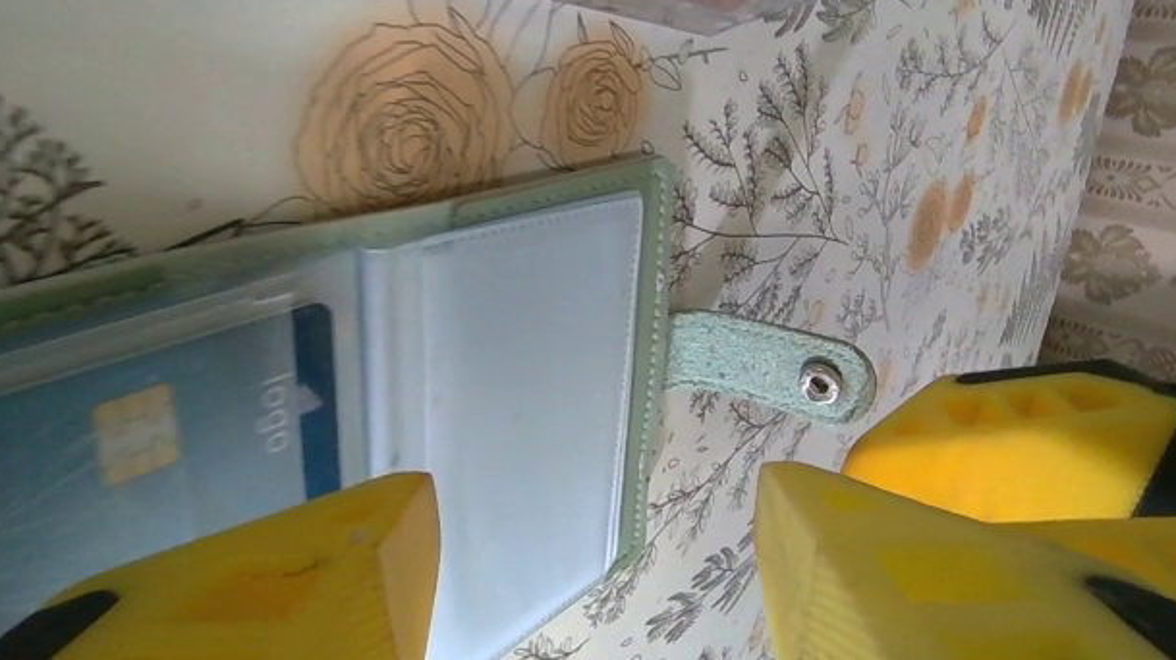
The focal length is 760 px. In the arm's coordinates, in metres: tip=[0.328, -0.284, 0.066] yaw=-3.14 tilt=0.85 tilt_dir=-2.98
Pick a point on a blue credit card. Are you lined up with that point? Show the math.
Blue credit card: pixel (99, 467)
Spot straight below the gripper: (405, 391)
Offset right in the picture ≈ -0.042 m
Offset up in the picture ≈ 0.009 m (as if seen from straight overhead; perspective puts the point's pixel below the landing spot)
Picture right, in the arm's axes = (cos(yaw), sin(yaw)) = (cos(-3.14), sin(-3.14)) = (-1.000, -0.002)
Picture up, in the arm's axes = (-sin(yaw), cos(yaw)) = (0.002, -1.000)
Move = offset right × picture right + offset up × picture up = -0.042 × (-1.000, -0.002) + 0.009 × (0.002, -1.000) = (0.042, -0.009) m
Goal = tip + move = (0.328, -0.284) + (0.042, -0.009) = (0.370, -0.293) m
Length of the move = √(0.042² + (-0.009)²) = 0.043 m
Lined up (within 0.02 m)? 0.043 ≥ 0.02, so no
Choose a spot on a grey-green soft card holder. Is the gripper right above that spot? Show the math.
Grey-green soft card holder: pixel (510, 348)
Spot straight below the gripper: (405, 391)
Offset right in the picture ≈ 0.023 m
Offset up in the picture ≈ -0.001 m
Picture right, in the arm's axes = (cos(yaw), sin(yaw)) = (cos(-3.14), sin(-3.14)) = (-1.000, -0.002)
Picture up, in the arm's axes = (-sin(yaw), cos(yaw)) = (0.002, -1.000)
Move = offset right × picture right + offset up × picture up = 0.023 × (-1.000, -0.002) + (-0.001) × (0.002, -1.000) = (-0.023, 0.001) m
Goal = tip + move = (0.328, -0.284) + (-0.023, 0.001) = (0.305, -0.283) m
Length of the move = √((-0.023)² + 0.001²) = 0.023 m
Lined up (within 0.02 m)? 0.023 ≥ 0.02, so no
